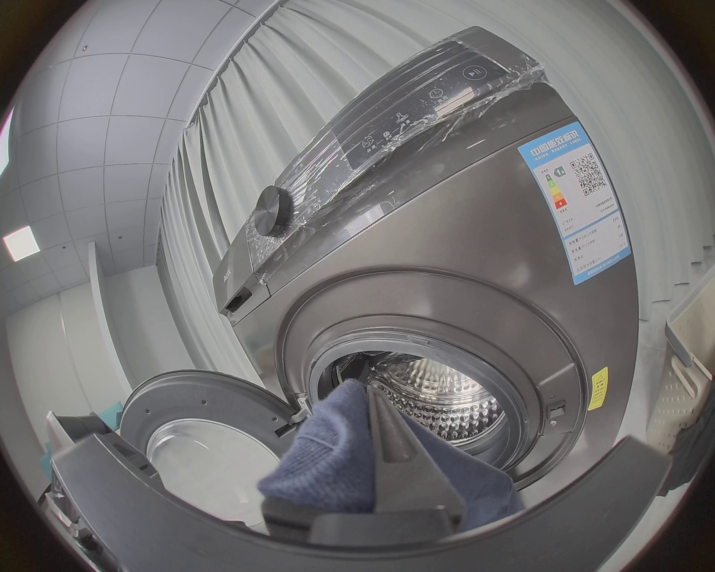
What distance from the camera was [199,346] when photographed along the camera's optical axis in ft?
6.036

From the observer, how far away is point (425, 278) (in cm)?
16.4

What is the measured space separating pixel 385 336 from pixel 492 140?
20.0 cm

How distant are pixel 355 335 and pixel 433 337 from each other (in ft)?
0.285

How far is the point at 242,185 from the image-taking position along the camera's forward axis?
1004mm

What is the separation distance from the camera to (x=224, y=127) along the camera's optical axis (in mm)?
996

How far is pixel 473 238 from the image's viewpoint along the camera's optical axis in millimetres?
132

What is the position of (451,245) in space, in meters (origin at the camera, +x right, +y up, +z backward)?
(0.073, 0.031, -0.142)

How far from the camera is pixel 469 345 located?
163 millimetres

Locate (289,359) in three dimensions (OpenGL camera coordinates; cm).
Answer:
(-11.8, -12.7, -31.0)

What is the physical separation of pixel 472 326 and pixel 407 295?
66 millimetres

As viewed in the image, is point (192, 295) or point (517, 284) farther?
point (192, 295)

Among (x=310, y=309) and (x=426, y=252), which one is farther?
(x=310, y=309)

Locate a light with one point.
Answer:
(20,242)

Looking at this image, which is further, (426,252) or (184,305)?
(184,305)

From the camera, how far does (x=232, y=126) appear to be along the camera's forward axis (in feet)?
3.098

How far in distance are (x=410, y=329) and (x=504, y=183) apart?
0.498 feet

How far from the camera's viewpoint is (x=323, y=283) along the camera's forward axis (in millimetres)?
215
